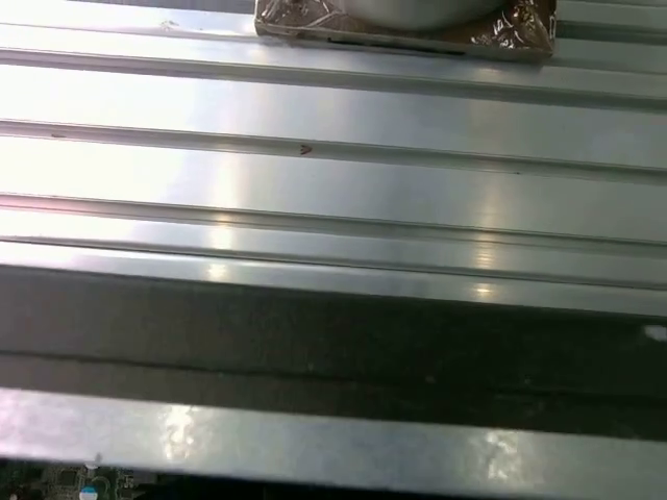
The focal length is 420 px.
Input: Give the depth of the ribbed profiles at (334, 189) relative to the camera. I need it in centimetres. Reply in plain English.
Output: From where the picture was taken, the ribbed profiles at (334, 189) is about 22.3 cm away.
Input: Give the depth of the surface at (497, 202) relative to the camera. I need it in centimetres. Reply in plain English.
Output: From where the picture was taken, the surface at (497, 202) is about 22.2 cm away.
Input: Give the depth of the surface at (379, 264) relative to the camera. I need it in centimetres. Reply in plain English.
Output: From where the picture was taken, the surface at (379, 264) is about 22.0 cm away.
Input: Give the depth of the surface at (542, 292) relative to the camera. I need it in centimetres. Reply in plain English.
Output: From where the picture was taken, the surface at (542, 292) is about 21.8 cm away.
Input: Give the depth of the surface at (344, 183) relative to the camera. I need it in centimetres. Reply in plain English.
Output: From where the picture was taken, the surface at (344, 183) is about 22.3 cm away.
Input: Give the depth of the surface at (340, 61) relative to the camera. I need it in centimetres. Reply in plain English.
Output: From where the picture was taken, the surface at (340, 61) is about 22.5 cm away.
